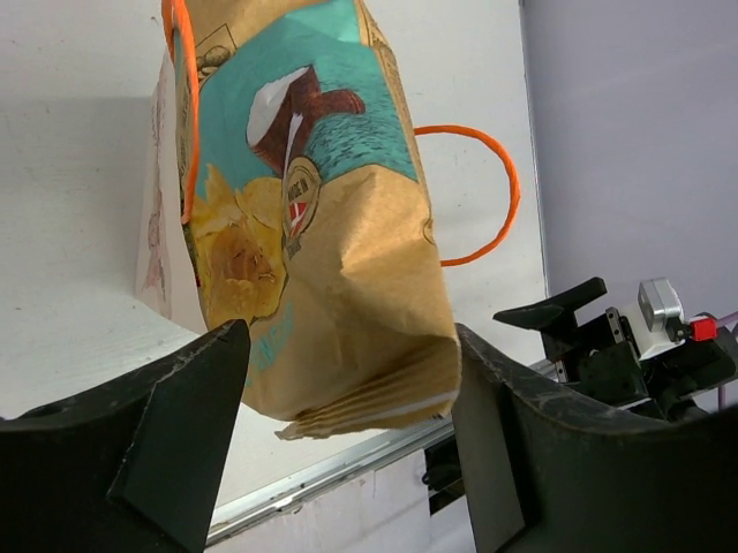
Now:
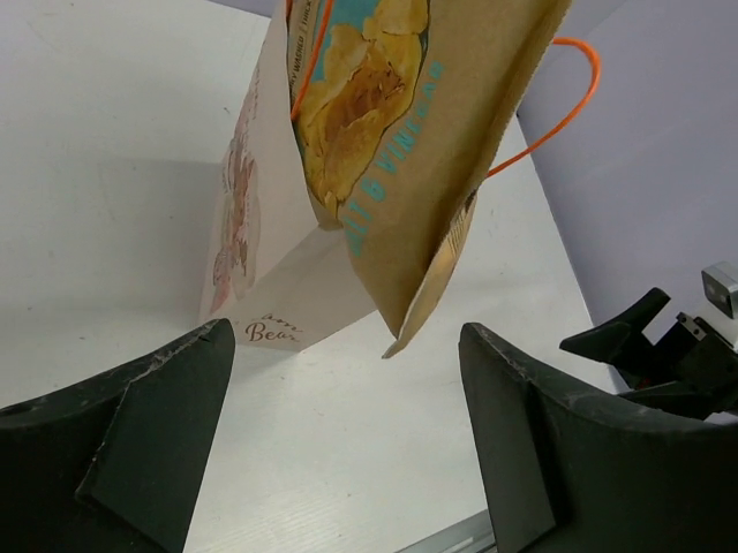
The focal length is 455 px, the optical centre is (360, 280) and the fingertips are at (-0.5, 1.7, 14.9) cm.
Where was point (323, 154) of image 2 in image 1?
[210, 281]
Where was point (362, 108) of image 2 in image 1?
[239, 270]
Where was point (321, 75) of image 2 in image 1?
[203, 197]
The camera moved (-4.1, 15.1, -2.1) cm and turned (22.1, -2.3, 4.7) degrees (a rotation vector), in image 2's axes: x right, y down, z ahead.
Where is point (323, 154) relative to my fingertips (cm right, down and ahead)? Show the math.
Same point in image 1: (210, 281)
Lens distortion: small
With the camera's turn undone = (210, 281) rotated by (-22.1, 2.3, -4.7) degrees = (227, 478)
Disparity in y = 478 − 154 = 324 px
Pixels from centre = 478 − 280 = 198 px
Depth = (focal length × move down − pixels from centre × move ahead) ÷ disparity = (455 × 15.1 − 198 × (-2.1)) ÷ 324 = (6870.5 − (-415.8)) ÷ 324 = 7286.3 ÷ 324 = 22.5 cm
Right of the camera = (x − centre x) × depth ÷ focal length = (323 − 360) × 22.5 ÷ 455 = -1.8 cm
Down from the camera = (y − centre y) × depth ÷ focal length = (154 − 280) × 22.5 ÷ 455 = -6.2 cm
Offset = (right, down, depth) − fingertips = (-1.8, -6.2, 22.5) − (-0.5, 1.7, 14.9) = (-1.3, -7.9, 7.6) cm
Between the fingers? no
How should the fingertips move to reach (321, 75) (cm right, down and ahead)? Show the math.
Same point in image 1: (203, 197)
Lens distortion: small
With the camera's turn undone = (203, 197) rotated by (-22.1, 2.3, -4.7) degrees = (223, 387)
Disparity in y = 387 − 75 = 312 px
Pixels from centre = 387 − 280 = 107 px
Depth = (focal length × move down − pixels from centre × move ahead) ÷ disparity = (455 × 15.1 − 107 × (-2.1)) ÷ 312 = (6870.5 − (-224.7)) ÷ 312 = 7095.2 ÷ 312 = 22.7 cm
Right of the camera = (x − centre x) × depth ÷ focal length = (321 − 360) × 22.7 ÷ 455 = -1.9 cm
Down from the camera = (y − centre y) × depth ÷ focal length = (75 − 280) × 22.7 ÷ 455 = -10.2 cm
Offset = (right, down, depth) − fingertips = (-1.9, -10.2, 22.7) − (-0.5, 1.7, 14.9) = (-1.4, -11.9, 7.8) cm
Between the fingers? no
